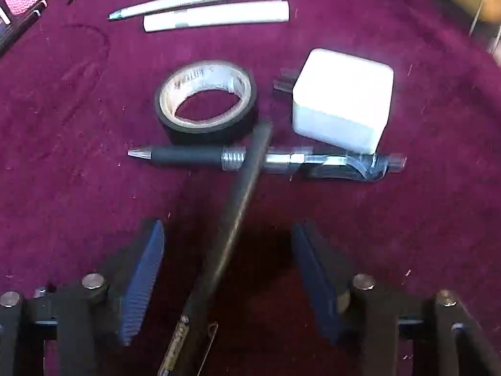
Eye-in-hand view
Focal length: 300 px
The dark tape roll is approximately 56 mm in width.
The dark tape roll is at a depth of 177 mm.
